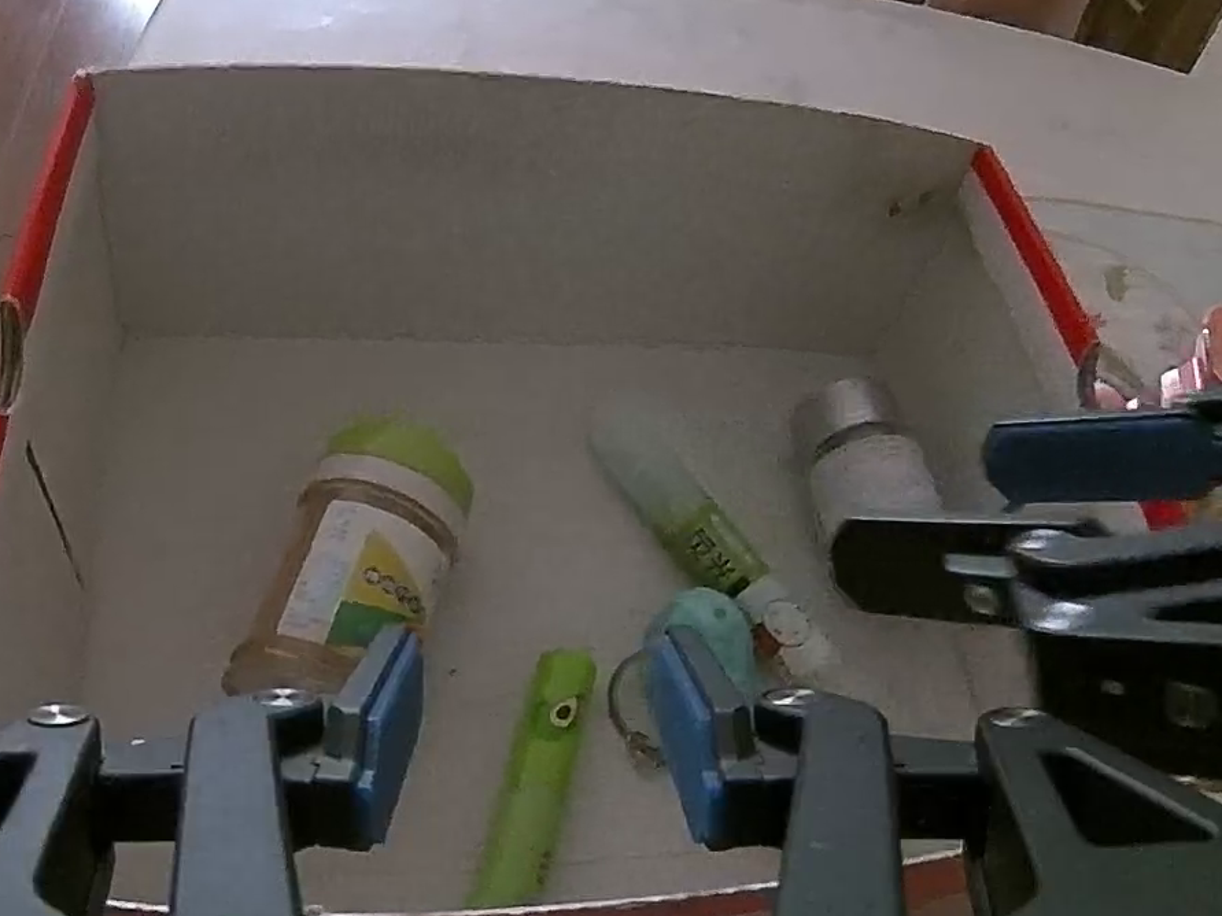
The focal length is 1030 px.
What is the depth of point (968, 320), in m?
0.307
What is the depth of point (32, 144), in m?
1.477
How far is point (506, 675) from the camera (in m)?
0.276
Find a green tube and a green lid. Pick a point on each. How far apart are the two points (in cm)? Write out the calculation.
Green tube: pixel (546, 737), depth: about 25.3 cm
Green lid: pixel (394, 439), depth: about 26.6 cm
Difference in the image plane: about 8.5 cm
Depth difference = 26.6 - 25.3 = 1.3 cm
Distance = sqrt(difference in the image plane^2 + depth difference^2) = sqrt(8.5^2 + 1.3^2) = 8.6 cm
